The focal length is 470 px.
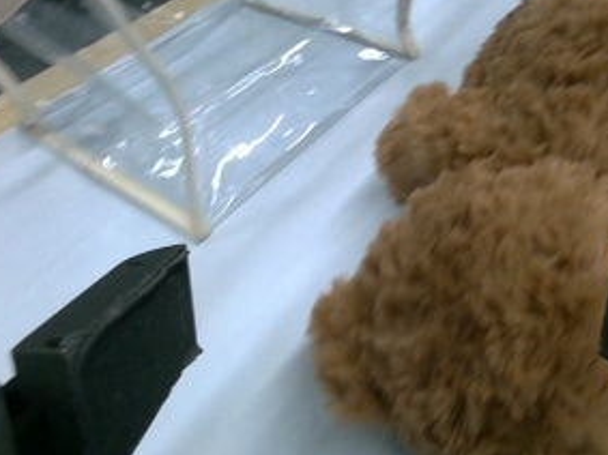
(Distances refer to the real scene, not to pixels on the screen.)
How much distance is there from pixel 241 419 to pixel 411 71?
29.4 cm

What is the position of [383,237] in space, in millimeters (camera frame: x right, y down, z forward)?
(30, 4, 173)

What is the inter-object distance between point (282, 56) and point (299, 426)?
308mm

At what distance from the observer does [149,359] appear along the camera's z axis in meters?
0.081

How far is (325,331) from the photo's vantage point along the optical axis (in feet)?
0.570

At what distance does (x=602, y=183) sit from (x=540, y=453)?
0.079 metres

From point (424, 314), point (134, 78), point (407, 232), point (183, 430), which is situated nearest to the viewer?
point (424, 314)

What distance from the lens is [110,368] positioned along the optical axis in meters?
0.070

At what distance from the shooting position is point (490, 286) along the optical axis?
123 mm

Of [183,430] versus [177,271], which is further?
[183,430]

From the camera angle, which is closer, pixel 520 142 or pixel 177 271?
pixel 177 271

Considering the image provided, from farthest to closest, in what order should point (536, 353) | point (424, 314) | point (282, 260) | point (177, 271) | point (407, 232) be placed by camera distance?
point (282, 260) > point (407, 232) > point (424, 314) > point (536, 353) > point (177, 271)

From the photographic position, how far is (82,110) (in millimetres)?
391

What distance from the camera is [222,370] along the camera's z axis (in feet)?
0.784

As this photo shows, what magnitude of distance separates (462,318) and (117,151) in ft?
0.987

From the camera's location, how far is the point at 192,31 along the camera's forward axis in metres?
0.452

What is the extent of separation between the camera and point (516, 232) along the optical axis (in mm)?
127

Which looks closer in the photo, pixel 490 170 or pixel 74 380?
pixel 74 380

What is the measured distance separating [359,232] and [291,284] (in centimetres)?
5.3

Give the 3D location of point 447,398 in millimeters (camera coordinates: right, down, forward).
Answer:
(41, 49, 128)

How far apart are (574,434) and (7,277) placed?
1.002 feet

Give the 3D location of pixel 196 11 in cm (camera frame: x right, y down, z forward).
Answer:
(-10.5, -21.4, 47.6)

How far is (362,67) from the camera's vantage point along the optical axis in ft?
1.272
